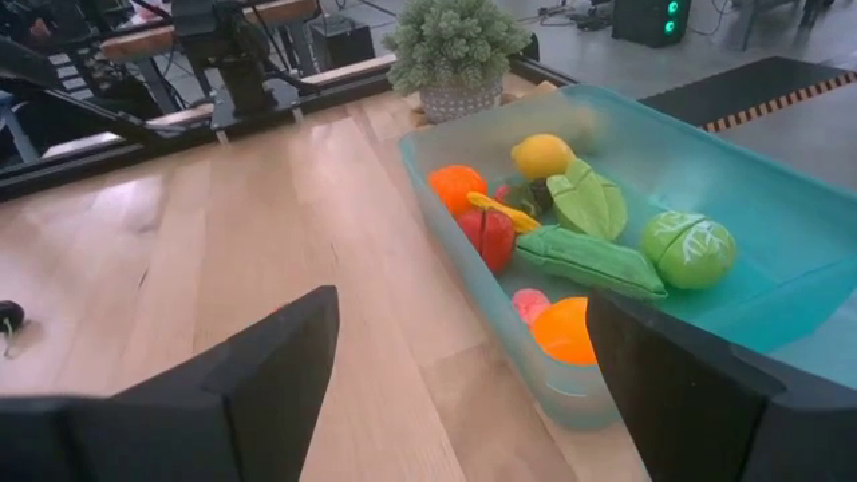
> In the wrist camera image, what side-to-side and up-down translation aligns the tool tip with the orange fruit near (557, 328)?
Options: left by 2.1 inches and up by 2.4 inches | right by 2.1 inches and up by 2.4 inches | left by 2.1 inches and down by 2.4 inches | right by 2.1 inches and down by 2.4 inches
right by 2.1 inches and down by 2.4 inches
> distance camera the orange fruit near (557, 328)
Options: 19.0 inches | 12.7 inches | 8.5 inches
8.5 inches
> How much do the fingers need to go left or right to get in line with the lemon?
Options: left by 3.4 inches | right by 3.4 inches
right by 3.4 inches
